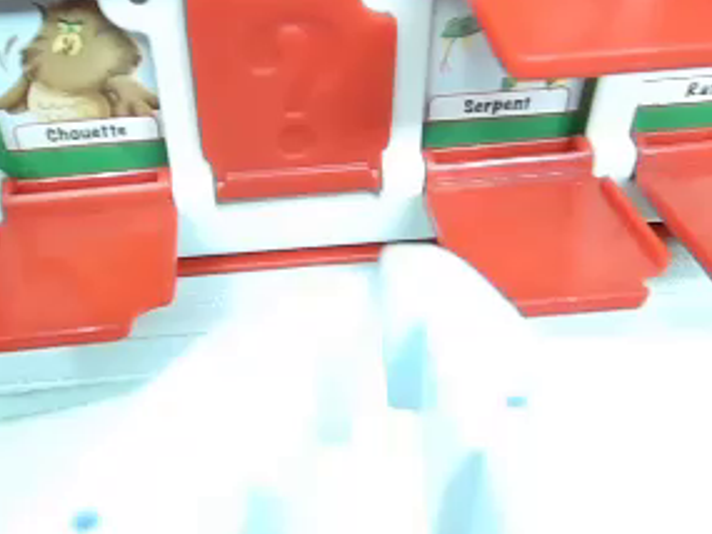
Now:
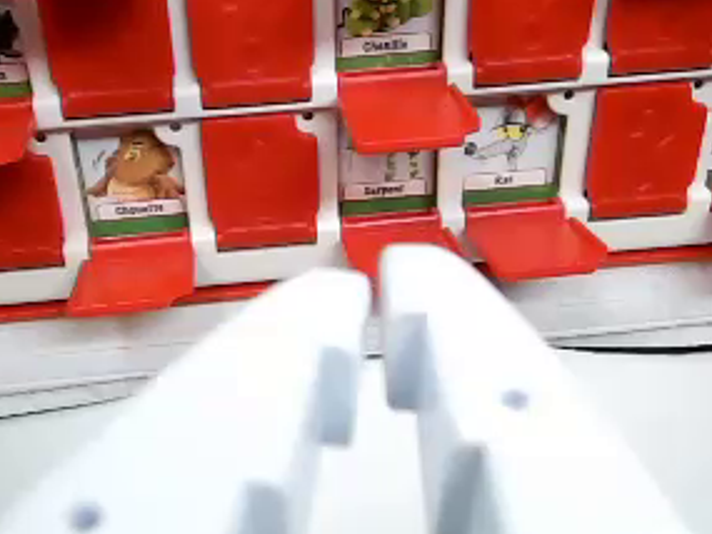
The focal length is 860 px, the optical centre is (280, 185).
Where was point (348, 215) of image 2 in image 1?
[435, 149]
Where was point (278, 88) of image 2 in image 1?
out of view
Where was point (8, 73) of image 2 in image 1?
out of view
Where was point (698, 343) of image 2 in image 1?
out of view
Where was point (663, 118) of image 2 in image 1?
out of view
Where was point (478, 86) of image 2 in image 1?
out of view
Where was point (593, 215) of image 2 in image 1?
out of view
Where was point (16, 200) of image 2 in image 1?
out of view
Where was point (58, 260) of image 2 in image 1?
out of view
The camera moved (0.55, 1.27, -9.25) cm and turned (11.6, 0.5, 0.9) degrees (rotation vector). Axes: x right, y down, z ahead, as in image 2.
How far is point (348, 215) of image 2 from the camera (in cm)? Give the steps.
Same point in image 1: (435, 149)
Lens distortion: small
Without the rotation = (435, 149) rotated by (-11.6, -0.5, -0.9) degrees = (430, 322)
Disparity in y = 322 - 215 = 107 px
Pixels from centre = 322 - 185 = 137 px
Depth = (focal length * move down - pixels from centre * move ahead) / disparity = (860 * 1.27 - 137 * (-9.25)) / 107 = (1092.2 - (-1267.25)) / 107 = 2359.45 / 107 = 22.1 cm
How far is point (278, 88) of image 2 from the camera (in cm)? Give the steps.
Same point in image 1: out of view, so can't triangulate
Estimated depth: about 20.1 cm
